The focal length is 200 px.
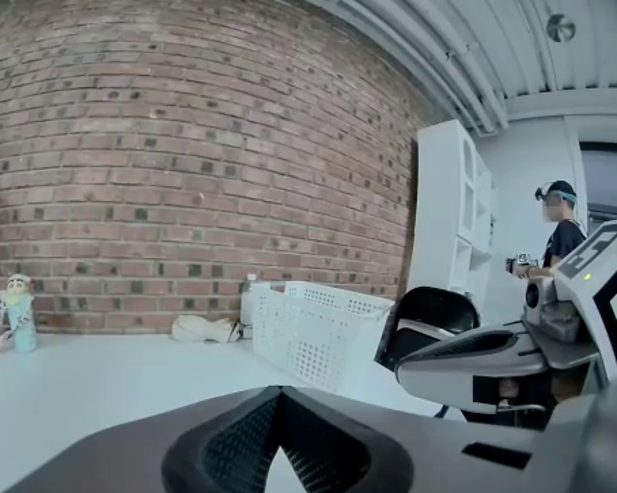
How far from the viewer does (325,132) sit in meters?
0.892

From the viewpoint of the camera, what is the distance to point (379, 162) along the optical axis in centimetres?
108.4

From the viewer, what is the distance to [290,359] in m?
0.464

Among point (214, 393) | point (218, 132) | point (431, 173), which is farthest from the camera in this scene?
point (431, 173)

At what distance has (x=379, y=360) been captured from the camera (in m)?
1.116

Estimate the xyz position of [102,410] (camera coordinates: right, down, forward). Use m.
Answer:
(-0.372, 0.286, 0.182)

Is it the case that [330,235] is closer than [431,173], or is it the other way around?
[330,235]

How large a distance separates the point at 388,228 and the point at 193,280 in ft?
3.248

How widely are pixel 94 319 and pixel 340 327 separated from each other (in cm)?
75.5

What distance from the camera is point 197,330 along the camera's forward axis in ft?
1.784

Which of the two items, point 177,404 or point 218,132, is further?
point 218,132

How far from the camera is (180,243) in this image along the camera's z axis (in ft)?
1.938

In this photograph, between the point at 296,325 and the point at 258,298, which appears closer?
the point at 296,325

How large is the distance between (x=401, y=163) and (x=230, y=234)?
1.067 meters

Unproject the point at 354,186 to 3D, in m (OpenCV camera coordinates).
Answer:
(0.216, -0.284, 0.982)

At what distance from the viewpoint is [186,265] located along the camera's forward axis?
602mm

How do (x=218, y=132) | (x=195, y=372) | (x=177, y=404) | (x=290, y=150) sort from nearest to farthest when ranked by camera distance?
(x=177, y=404) < (x=195, y=372) < (x=218, y=132) < (x=290, y=150)

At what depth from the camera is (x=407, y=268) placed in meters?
1.251

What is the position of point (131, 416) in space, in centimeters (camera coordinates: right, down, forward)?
(-31.2, 29.3, 20.2)

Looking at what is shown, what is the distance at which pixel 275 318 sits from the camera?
49.7cm

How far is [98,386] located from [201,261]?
471mm

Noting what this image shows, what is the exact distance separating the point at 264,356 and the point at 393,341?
891 mm

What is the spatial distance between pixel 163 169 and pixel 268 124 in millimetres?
418
